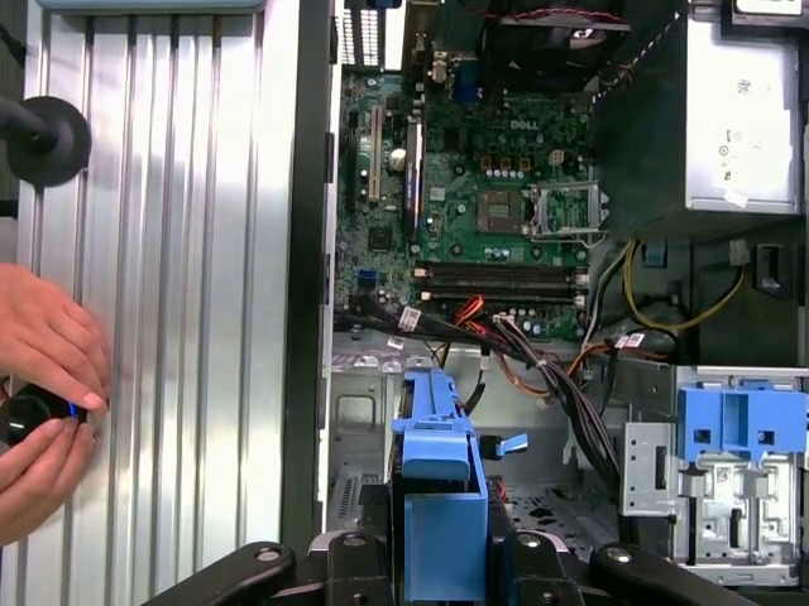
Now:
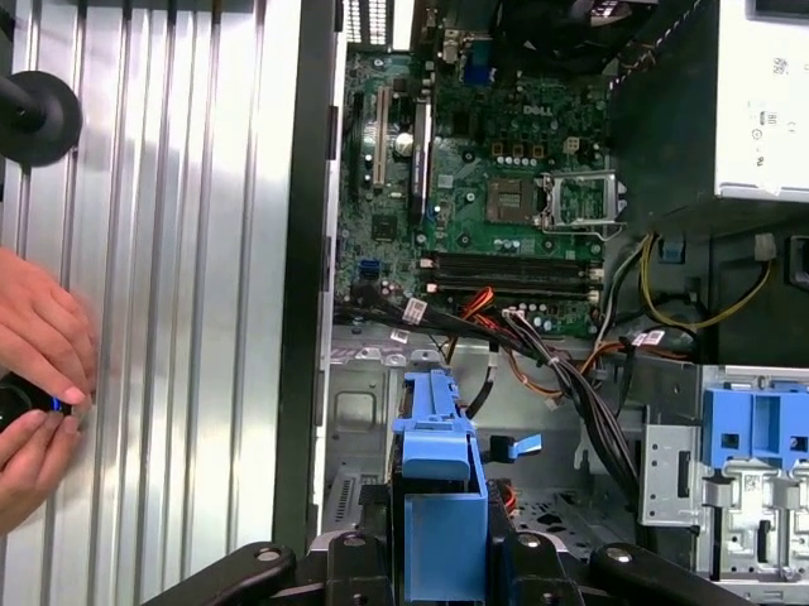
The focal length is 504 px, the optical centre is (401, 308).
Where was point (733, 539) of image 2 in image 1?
[707, 527]
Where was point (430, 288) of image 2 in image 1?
[424, 296]
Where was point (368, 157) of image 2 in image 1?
[363, 172]
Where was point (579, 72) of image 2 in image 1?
[562, 89]
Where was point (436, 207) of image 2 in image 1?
[429, 219]
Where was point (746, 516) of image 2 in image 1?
[719, 505]
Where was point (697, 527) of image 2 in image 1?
[673, 516]
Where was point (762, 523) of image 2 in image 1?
[734, 511]
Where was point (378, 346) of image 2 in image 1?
[376, 352]
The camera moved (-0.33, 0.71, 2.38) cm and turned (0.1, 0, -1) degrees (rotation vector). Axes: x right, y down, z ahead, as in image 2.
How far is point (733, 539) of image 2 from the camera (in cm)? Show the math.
Same point in image 1: (707, 527)
Lens distortion: small
Corrected for the turn = (707, 527) rotated by (-0.1, 0, 1) degrees = (703, 533)
Shift in x = 703 - 733 = -30 px
Pixels from centre = 703 - 401 = 302 px
Depth = (focal length * move right - pixels from centre * move ahead) / shift = (504 * (-0.33) - 302 * 2.38) / (-30) = (-166.32 - 718.76) / (-30) = -885.08 / (-30) = 29.5 cm
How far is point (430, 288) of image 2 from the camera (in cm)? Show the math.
Same point in image 1: (424, 296)
Lens distortion: small
Corrected for the turn = (424, 296) rotated by (-0.1, 0, 1) degrees = (424, 297)
Shift in y = 297 - 288 = 9 px, too small to triangulate
Depth ~ 41.6 cm
